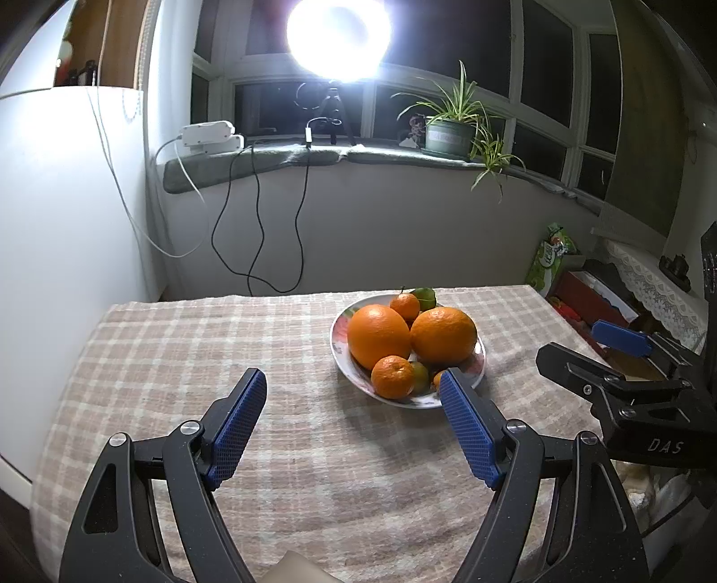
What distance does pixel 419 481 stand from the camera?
0.19 metres

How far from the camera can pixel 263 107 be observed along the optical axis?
105.9 cm

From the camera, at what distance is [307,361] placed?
30.7 centimetres

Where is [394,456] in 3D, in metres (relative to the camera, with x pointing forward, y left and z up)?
(0.215, -0.036, -0.141)

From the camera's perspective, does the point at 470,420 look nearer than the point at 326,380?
Yes

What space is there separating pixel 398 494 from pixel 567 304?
911 millimetres

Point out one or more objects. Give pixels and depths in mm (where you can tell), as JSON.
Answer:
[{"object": "white wall panel", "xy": [67, 202]}, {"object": "white flowered plate", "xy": [342, 358], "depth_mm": 274}, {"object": "checked tablecloth", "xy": [223, 340], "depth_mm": 319}]

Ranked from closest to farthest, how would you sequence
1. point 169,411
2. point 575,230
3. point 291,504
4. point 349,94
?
point 291,504
point 169,411
point 575,230
point 349,94

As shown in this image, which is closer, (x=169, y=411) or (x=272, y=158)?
(x=169, y=411)

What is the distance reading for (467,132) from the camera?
1.961 ft

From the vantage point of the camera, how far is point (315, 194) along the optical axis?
59.4 cm

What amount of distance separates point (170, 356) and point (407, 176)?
1.997ft

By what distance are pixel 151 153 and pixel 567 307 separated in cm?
130.3

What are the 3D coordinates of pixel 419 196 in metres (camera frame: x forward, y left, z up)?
(0.648, -0.167, 0.256)

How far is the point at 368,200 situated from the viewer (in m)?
0.63

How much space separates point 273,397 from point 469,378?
204 millimetres

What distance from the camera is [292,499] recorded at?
175 millimetres

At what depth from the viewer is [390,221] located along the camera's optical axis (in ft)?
2.21
